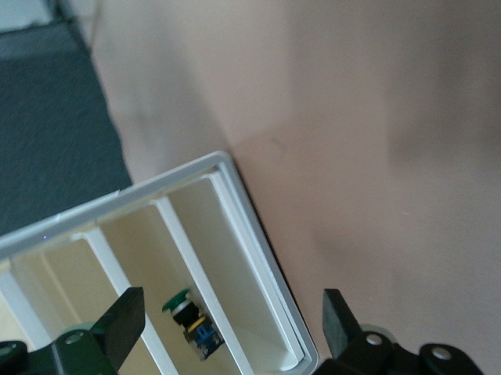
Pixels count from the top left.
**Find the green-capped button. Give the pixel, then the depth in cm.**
(190, 320), 35.9 centimetres

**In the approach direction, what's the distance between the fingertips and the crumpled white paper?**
No crumpled white paper in this image

